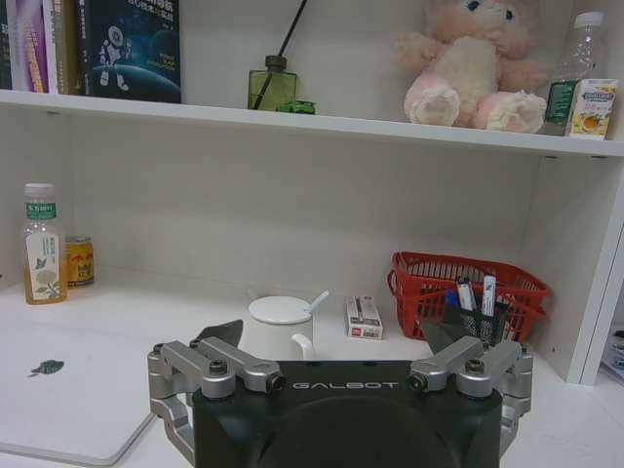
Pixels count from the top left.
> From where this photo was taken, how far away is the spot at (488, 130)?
0.55 m
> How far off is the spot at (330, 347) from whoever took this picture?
0.61 m
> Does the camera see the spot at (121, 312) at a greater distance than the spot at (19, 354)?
yes
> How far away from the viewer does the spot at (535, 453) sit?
0.42 m
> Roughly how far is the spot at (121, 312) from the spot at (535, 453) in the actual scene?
0.63 m
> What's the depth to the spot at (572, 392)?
0.54 m
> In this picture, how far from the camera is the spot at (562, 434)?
0.45 m
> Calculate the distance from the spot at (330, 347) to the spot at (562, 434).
0.32 m
